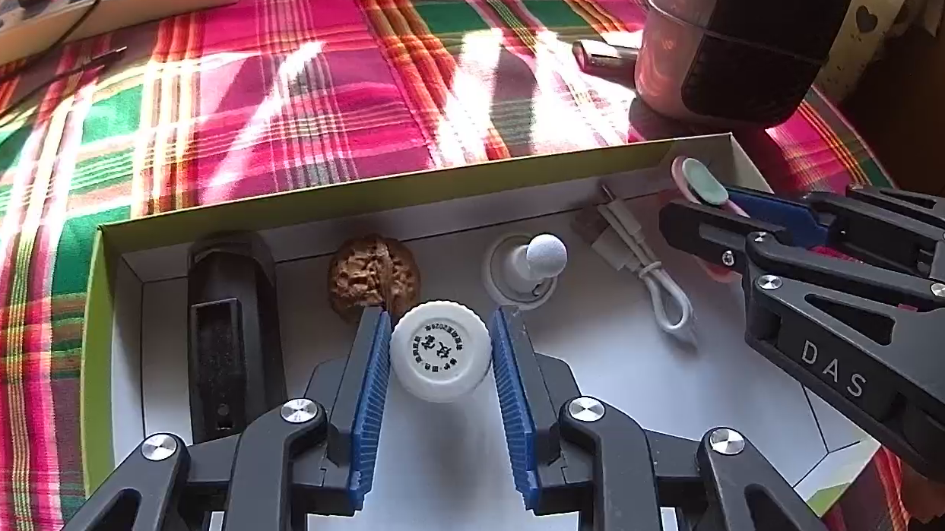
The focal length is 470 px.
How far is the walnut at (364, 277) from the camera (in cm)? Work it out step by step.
True size ≈ 2.7 cm
Edges: (327, 281), (419, 272)
Size in the image = √((419 − 327)² + (281 − 272)²) = 92 px
Depth = focal length × true size ÷ size in the image = 470 × 2.7 ÷ 92 = 13.8 cm
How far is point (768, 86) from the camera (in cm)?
19.5
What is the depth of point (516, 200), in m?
0.162
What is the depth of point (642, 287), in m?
0.162
